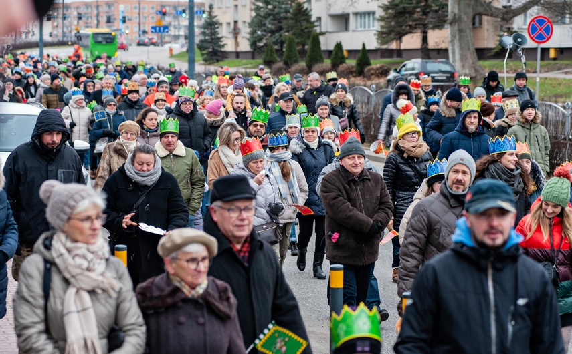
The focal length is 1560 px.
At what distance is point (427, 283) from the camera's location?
255 inches

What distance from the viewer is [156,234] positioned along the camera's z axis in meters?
12.8

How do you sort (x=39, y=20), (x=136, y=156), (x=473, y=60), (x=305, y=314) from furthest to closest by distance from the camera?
1. (x=473, y=60)
2. (x=305, y=314)
3. (x=136, y=156)
4. (x=39, y=20)

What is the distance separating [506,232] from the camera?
644 cm

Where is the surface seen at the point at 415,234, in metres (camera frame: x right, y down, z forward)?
(0.88, 0.39, 10.60)

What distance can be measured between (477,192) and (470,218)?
0.12 metres

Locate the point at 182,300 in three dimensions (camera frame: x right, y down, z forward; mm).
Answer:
(-453, 539, 6815)

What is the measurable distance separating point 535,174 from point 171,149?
377 centimetres

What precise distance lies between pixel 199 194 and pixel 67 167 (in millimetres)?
2999

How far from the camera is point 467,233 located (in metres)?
6.61

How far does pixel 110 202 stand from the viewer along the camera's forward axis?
12856mm

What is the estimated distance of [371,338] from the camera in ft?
25.0

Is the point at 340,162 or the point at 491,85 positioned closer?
the point at 340,162

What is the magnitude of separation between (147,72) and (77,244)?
5896cm

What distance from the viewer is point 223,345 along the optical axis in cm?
695

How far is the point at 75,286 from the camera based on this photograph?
6.49m

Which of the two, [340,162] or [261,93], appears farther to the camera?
[261,93]

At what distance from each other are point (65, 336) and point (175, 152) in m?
9.79

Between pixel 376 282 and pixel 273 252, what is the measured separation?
6.57 meters

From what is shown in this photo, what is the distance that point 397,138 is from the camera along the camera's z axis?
1662 cm

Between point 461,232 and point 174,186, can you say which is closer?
point 461,232

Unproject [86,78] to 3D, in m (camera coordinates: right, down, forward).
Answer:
(-6.78, -3.36, 53.11)

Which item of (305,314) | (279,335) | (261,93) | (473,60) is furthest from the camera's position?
(473,60)
